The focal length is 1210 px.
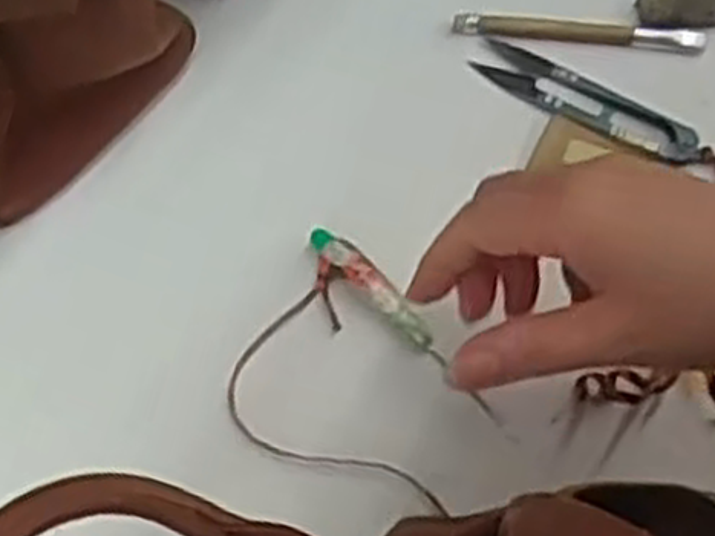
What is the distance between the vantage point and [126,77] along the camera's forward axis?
506 mm

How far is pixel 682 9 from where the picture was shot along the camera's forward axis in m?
0.57

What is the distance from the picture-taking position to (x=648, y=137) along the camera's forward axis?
542mm

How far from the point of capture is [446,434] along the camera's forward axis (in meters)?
0.49

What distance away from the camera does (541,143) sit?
54.6 centimetres

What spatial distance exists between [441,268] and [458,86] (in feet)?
0.50

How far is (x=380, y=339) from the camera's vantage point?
1.615ft

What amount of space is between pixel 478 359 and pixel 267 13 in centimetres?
24.3

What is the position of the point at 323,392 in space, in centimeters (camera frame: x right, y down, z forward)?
(-1.5, 5.0, 48.7)

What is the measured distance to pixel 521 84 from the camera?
0.56 meters

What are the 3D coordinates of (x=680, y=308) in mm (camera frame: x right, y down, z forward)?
(95, 12, 376)

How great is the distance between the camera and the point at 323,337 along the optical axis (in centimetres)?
49.3

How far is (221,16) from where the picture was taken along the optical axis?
0.57 metres

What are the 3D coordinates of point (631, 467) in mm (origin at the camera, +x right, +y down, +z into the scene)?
(106, 79, 491)
